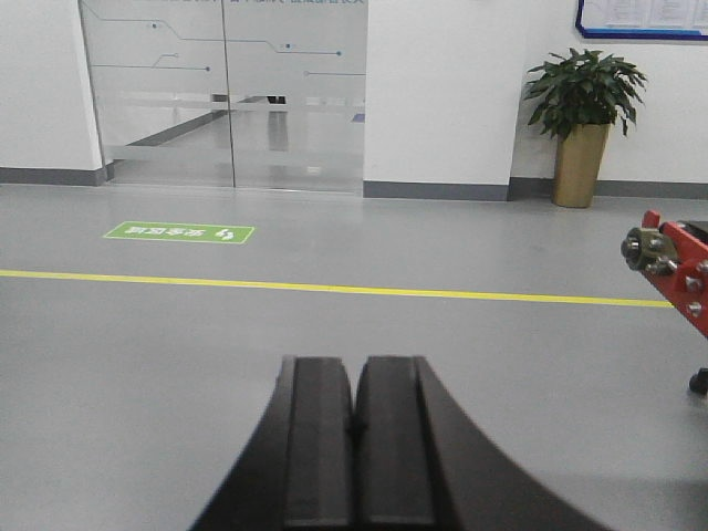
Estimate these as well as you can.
The distance between the camera and the spot at pixel (199,261) comes out to 2.52 m.
Looking through the camera, the spot at pixel (593,179) is about 3.30 m away.
Seen from the camera, of the spot at pixel (85,343) and the spot at pixel (342,253) the further one is the spot at pixel (342,253).
From the viewpoint of this photo, the spot at pixel (636,188) is 3.51 m away.
The distance between the camera and the spot at pixel (476,468) comes out to 0.09 m.
The distance from the camera to the spot at pixel (384,180) is 3.49 m.
